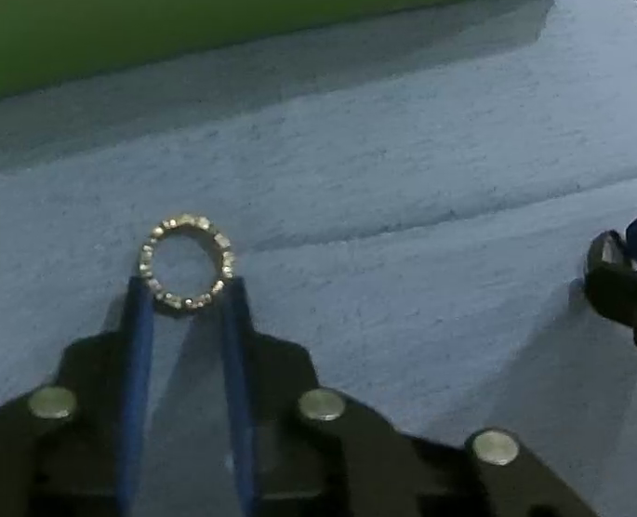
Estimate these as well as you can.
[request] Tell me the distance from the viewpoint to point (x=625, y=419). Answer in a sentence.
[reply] Point (x=625, y=419) has a depth from the camera of 16.9cm.
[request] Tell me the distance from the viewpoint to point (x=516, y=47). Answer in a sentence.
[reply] Point (x=516, y=47) has a depth from the camera of 17.2cm.
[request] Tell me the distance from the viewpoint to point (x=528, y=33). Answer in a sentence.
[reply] Point (x=528, y=33) has a depth from the camera of 17.4cm.
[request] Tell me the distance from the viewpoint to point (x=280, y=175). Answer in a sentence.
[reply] Point (x=280, y=175) has a depth from the camera of 14.3cm.
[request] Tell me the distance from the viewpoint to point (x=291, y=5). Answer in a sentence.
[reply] Point (x=291, y=5) has a depth from the camera of 13.1cm.
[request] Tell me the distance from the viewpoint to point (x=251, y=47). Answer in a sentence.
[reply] Point (x=251, y=47) has a depth from the camera of 14.5cm.
